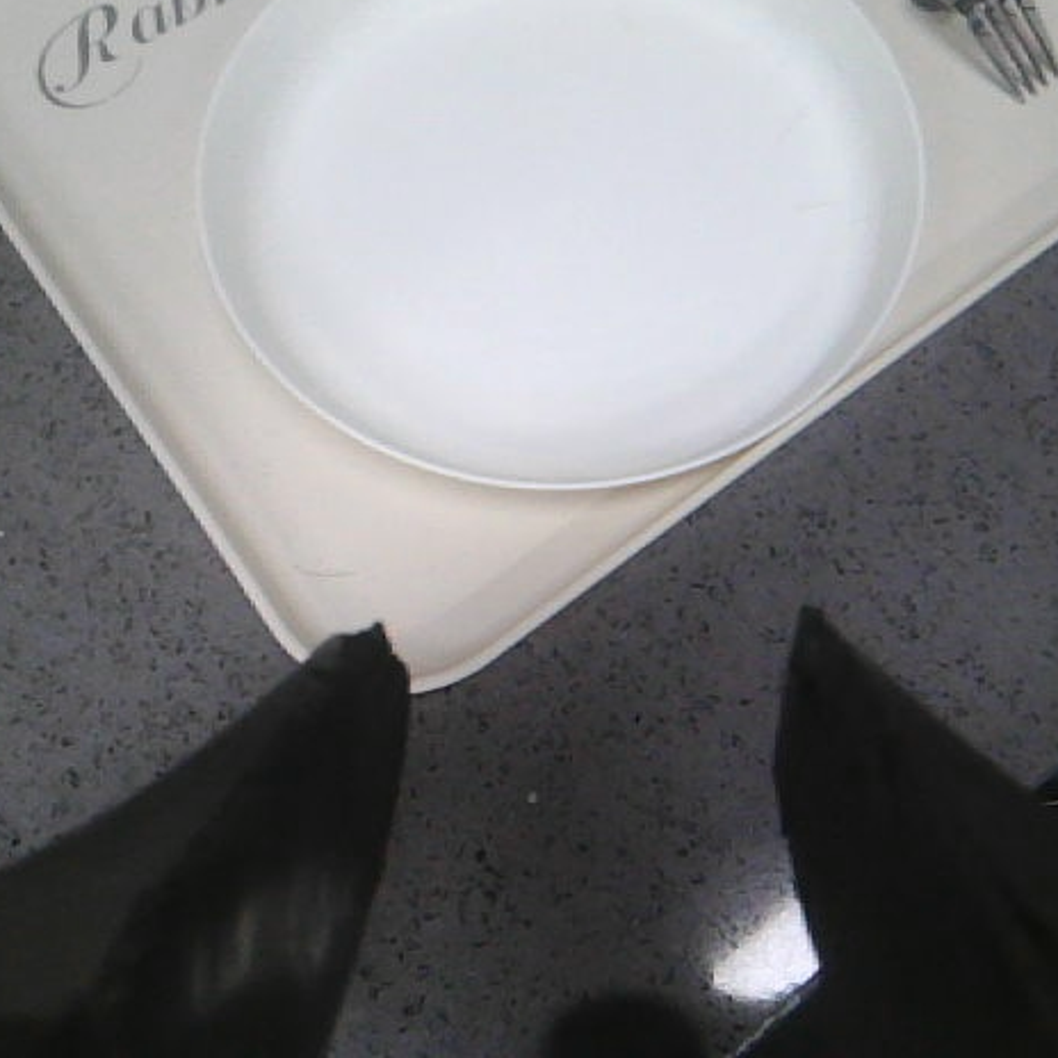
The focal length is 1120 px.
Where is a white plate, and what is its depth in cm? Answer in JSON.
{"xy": [557, 224], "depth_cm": 30.5}
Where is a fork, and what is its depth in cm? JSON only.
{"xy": [1024, 42], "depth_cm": 32.1}
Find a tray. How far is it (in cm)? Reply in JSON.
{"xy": [60, 76], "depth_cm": 32.7}
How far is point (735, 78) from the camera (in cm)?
32.2
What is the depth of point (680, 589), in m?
0.269
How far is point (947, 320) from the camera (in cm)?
29.6
